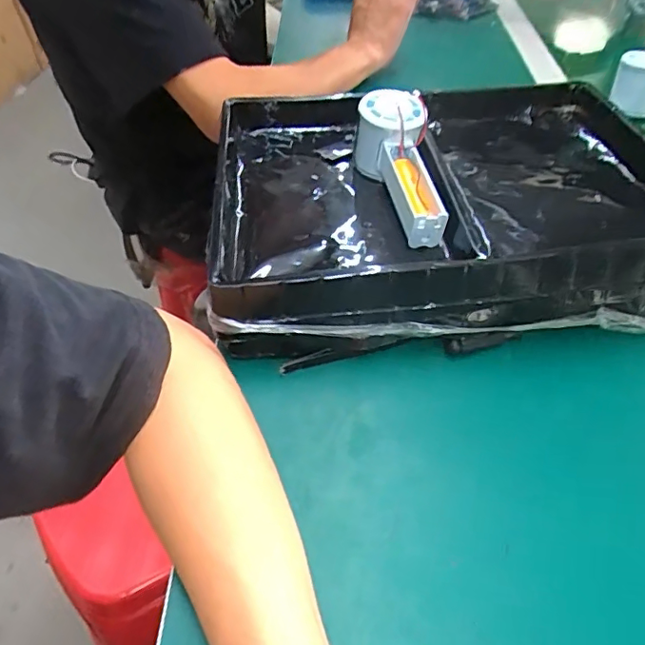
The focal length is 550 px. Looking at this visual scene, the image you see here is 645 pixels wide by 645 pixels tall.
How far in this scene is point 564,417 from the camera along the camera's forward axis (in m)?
0.371

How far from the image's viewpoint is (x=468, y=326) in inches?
15.47

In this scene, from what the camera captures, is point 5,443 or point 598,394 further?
point 598,394

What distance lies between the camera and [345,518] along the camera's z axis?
1.072 feet

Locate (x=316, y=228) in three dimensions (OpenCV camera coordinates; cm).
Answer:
(-0.5, -7.5, 44.2)

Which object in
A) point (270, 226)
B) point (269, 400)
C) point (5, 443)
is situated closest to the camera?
point (5, 443)

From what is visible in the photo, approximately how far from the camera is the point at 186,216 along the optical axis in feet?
2.750

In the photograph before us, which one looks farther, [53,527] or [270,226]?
[53,527]

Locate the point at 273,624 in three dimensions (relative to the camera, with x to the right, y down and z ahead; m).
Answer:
(-0.021, 0.129, 0.234)

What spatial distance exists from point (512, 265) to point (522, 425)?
0.107 meters

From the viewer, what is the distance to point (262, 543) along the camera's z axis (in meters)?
0.263

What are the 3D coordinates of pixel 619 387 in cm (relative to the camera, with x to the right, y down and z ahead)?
(20.7, 4.5, 38.4)

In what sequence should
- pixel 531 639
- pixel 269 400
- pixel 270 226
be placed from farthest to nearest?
pixel 270 226, pixel 269 400, pixel 531 639

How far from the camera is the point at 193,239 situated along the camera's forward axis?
885 mm

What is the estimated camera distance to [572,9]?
938 millimetres

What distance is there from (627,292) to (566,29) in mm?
838

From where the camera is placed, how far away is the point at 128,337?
0.291 meters

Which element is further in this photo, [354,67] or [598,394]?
[354,67]

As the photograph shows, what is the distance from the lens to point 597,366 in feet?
1.299

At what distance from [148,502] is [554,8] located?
3.315 ft

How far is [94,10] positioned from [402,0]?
0.372 meters

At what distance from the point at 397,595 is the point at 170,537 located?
0.126 meters

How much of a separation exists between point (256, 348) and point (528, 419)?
0.632 ft
